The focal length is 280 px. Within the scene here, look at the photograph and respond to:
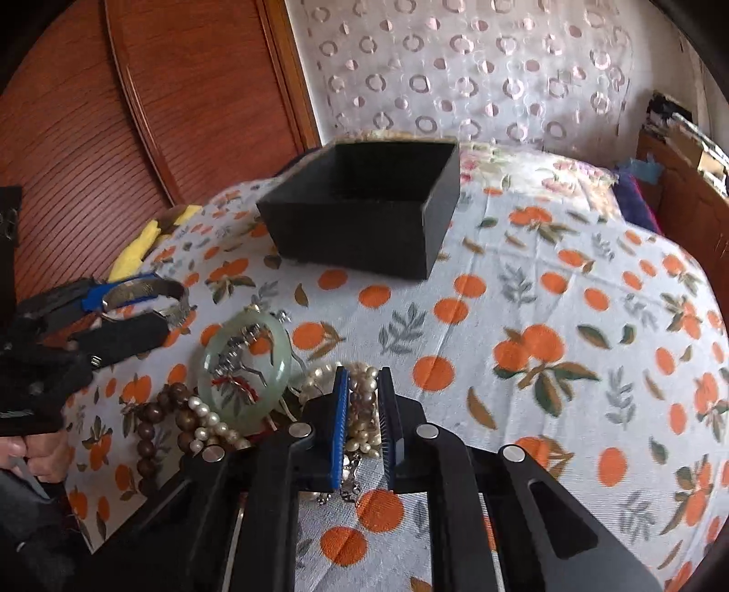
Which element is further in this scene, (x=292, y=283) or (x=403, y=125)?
(x=403, y=125)

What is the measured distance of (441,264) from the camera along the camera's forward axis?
0.189m

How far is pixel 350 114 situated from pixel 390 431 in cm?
232.4

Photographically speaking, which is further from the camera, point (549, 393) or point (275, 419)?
point (275, 419)

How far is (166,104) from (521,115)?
1951mm

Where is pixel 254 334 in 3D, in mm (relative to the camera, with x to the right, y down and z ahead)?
(-69, 17, 169)

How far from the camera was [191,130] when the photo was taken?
0.680m

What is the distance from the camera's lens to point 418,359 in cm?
14.7

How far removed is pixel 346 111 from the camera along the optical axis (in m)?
1.803

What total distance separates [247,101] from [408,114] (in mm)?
1280

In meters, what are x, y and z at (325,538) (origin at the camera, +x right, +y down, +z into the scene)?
(-0.017, 0.104, 0.093)

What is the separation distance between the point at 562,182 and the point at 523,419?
1031 millimetres

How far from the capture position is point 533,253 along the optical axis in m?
0.180

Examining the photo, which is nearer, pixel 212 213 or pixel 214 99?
pixel 212 213

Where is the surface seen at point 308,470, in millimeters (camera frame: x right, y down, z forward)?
(-15, 45, 67)

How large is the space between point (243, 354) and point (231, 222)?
210 mm

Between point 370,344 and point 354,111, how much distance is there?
2236mm

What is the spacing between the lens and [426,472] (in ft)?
0.220

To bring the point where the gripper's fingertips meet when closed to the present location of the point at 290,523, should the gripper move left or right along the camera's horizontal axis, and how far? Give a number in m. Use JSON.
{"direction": "left", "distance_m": 0.017}

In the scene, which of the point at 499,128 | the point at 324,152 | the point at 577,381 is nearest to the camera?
the point at 577,381

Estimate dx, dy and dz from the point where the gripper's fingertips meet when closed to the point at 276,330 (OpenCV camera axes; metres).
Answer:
(-0.049, -0.023, 0.020)

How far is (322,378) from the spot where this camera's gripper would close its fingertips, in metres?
0.023

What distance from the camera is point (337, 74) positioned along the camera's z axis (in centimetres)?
156.4

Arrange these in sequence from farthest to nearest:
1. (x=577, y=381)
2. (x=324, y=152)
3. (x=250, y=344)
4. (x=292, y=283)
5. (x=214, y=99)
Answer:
(x=214, y=99) > (x=324, y=152) > (x=292, y=283) > (x=250, y=344) > (x=577, y=381)

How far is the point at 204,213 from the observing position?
35.9 cm

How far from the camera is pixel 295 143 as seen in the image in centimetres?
116.8

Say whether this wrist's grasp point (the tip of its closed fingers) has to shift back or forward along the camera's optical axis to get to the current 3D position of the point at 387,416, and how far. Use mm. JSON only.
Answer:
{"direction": "back", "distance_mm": 42}
